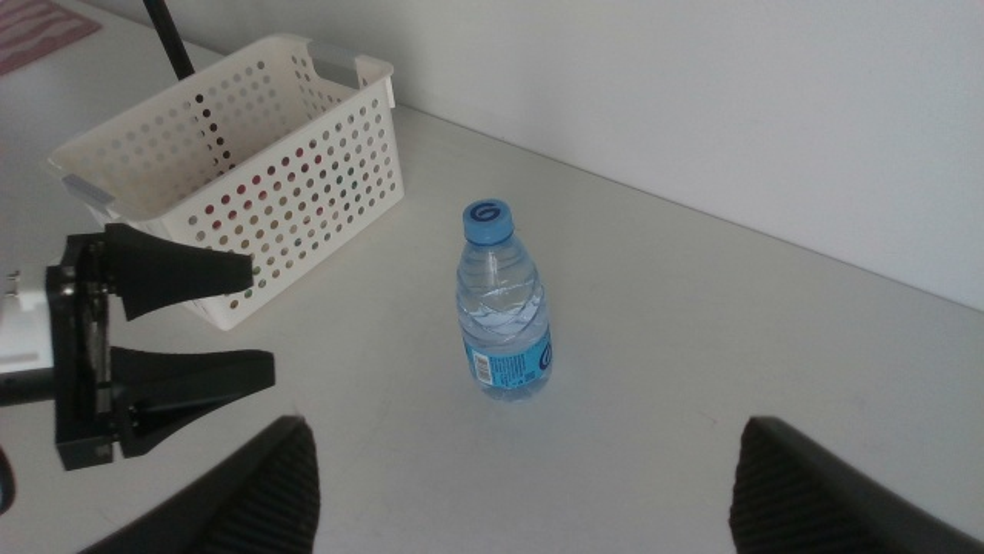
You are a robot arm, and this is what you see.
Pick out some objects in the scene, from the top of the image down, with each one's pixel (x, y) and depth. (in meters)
white plastic basket: [277, 153], 0.573 m
clear plastic water bottle: [503, 316], 0.459 m

